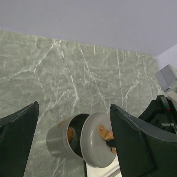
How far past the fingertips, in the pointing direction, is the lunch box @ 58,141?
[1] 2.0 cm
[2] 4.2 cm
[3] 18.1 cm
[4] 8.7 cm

[2] 4.2 cm

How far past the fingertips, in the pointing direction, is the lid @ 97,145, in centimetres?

0.6 cm

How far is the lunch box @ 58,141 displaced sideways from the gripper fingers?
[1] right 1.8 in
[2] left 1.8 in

[2] left 1.8 in

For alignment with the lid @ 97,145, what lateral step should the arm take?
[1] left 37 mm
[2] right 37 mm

[2] right 37 mm

